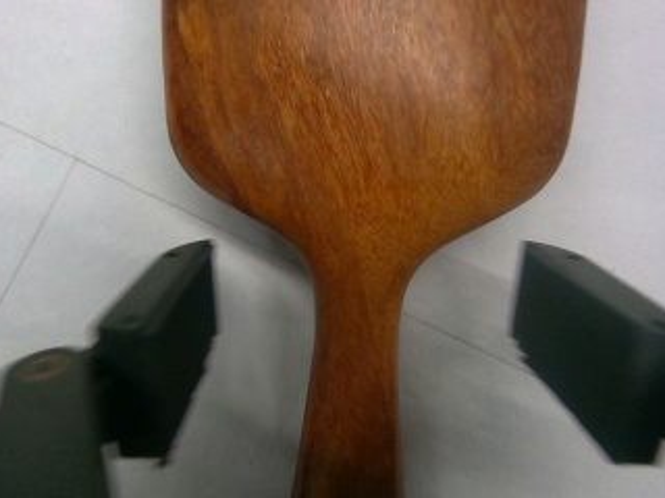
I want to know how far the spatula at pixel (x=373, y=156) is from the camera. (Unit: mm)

72 millimetres

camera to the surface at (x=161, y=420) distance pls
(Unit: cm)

6.5 centimetres

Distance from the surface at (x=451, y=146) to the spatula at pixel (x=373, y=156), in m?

0.013 metres

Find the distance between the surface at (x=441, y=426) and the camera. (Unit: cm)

11.8 centimetres

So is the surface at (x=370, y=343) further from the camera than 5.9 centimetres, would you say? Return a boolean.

true

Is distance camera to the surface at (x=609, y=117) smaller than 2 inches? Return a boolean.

false

